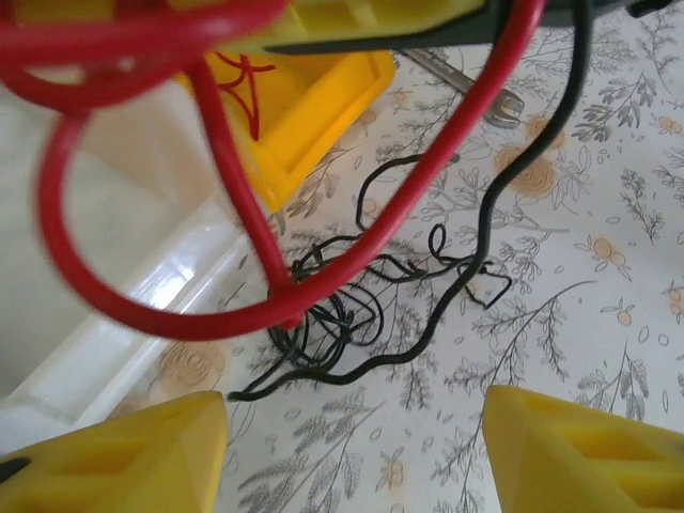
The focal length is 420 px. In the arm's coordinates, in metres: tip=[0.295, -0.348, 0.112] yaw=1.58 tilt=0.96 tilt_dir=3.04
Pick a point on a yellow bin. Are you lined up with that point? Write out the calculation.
Yellow bin: pixel (321, 102)
Spot straight below the gripper: (318, 444)
Offset right in the picture ~ -0.007 m
Offset up in the picture ~ 0.149 m
Picture right, in the arm's axes = (cos(yaw), sin(yaw)) = (cos(1.58), sin(1.58)) = (-0.009, 1.000)
Picture up, in the arm's axes = (-sin(yaw), cos(yaw)) = (-1.000, -0.009)
Move = offset right * picture right + offset up * picture up = -0.007 * (-0.009, 1.000) + 0.149 * (-1.000, -0.009) = (-0.149, -0.008) m
Goal = tip + move = (0.295, -0.348) + (-0.149, -0.008) = (0.146, -0.356) m
Distance to move = sqrt((-0.149)**2 + (-0.008)**2) = 0.149 m
Lined up (within 0.02 m)? 0.149 >= 0.02, so no
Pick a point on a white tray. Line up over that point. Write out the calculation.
White tray: pixel (102, 358)
Spot straight below the gripper: (318, 444)
Offset right in the picture ~ -0.078 m
Offset up in the picture ~ 0.023 m
Picture right, in the arm's axes = (cos(yaw), sin(yaw)) = (cos(1.58), sin(1.58)) = (-0.009, 1.000)
Picture up, in the arm's axes = (-sin(yaw), cos(yaw)) = (-1.000, -0.009)
Move = offset right * picture right + offset up * picture up = -0.078 * (-0.009, 1.000) + 0.023 * (-1.000, -0.009) = (-0.022, -0.078) m
Goal = tip + move = (0.295, -0.348) + (-0.022, -0.078) = (0.273, -0.426) m
Distance to move = sqrt((-0.022)**2 + (-0.078)**2) = 0.081 m
Lined up to begin with (within 0.02 m)? 0.081 >= 0.02, so no
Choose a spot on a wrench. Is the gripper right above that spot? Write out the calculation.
Wrench: pixel (454, 76)
Spot straight below the gripper: (318, 444)
Offset right in the picture ~ 0.086 m
Offset up in the picture ~ 0.230 m
Picture right, in the arm's axes = (cos(yaw), sin(yaw)) = (cos(1.58), sin(1.58)) = (-0.009, 1.000)
Picture up, in the arm's axes = (-sin(yaw), cos(yaw)) = (-1.000, -0.009)
Move = offset right * picture right + offset up * picture up = 0.086 * (-0.009, 1.000) + 0.230 * (-1.000, -0.009) = (-0.231, 0.084) m
Goal = tip + move = (0.295, -0.348) + (-0.231, 0.084) = (0.064, -0.264) m
Distance to move = sqrt((-0.231)**2 + 0.084**2) = 0.246 m
Lined up (within 0.02 m)? 0.246 >= 0.02, so no
